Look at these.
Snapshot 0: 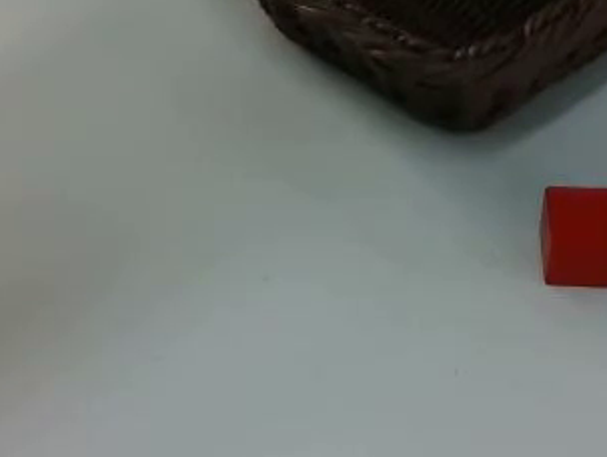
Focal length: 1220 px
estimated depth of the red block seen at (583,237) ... 48 centimeters
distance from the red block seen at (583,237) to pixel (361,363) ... 10 centimeters
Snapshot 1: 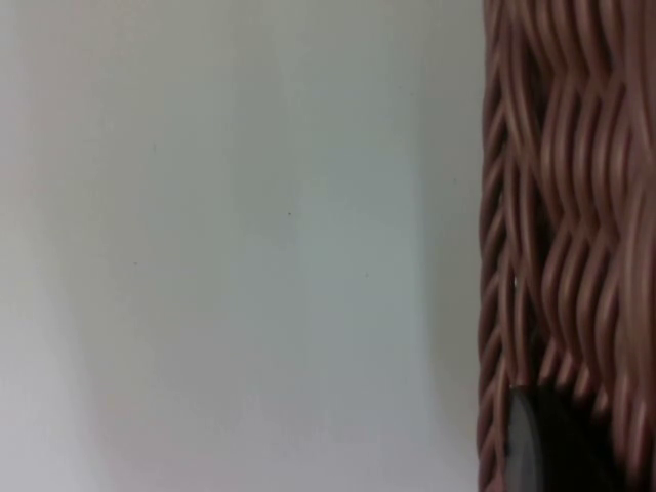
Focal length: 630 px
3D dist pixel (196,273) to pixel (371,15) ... 12 centimeters
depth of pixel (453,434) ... 30 centimeters
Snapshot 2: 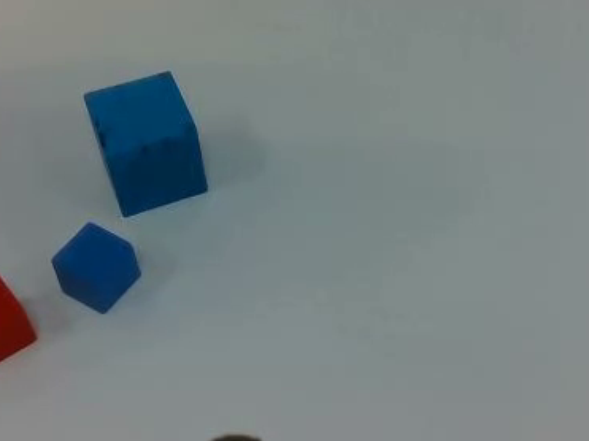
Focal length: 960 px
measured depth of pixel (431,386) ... 44 centimeters
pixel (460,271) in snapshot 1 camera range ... 29 centimeters
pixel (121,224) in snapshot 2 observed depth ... 52 centimeters
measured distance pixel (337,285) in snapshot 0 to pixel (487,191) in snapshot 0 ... 8 centimeters
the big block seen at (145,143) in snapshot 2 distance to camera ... 49 centimeters
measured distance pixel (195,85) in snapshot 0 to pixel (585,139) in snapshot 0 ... 18 centimeters
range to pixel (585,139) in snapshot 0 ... 55 centimeters
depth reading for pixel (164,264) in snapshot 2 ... 50 centimeters
